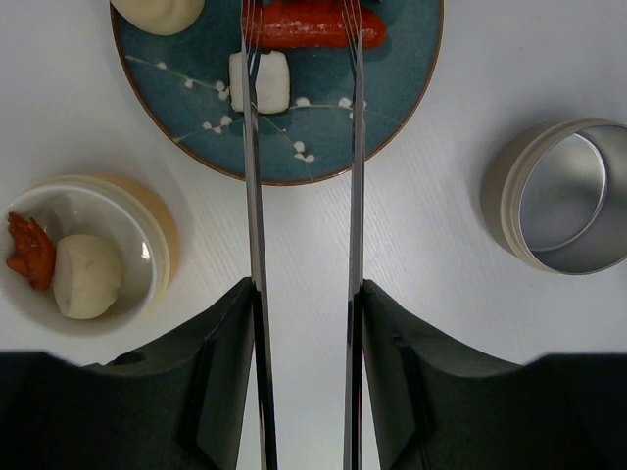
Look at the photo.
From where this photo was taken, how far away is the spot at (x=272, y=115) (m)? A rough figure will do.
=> 0.27 metres
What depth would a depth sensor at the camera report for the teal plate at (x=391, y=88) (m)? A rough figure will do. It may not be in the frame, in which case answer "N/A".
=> 0.27 metres
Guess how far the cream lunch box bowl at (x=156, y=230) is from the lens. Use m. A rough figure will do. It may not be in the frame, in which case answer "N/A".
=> 0.26 metres
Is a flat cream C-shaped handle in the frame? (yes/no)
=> no
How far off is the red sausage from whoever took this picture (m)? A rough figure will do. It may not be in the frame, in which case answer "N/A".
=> 0.24 metres
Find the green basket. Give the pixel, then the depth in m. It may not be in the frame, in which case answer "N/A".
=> N/A
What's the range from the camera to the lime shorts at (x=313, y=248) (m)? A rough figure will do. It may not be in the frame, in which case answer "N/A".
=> N/A
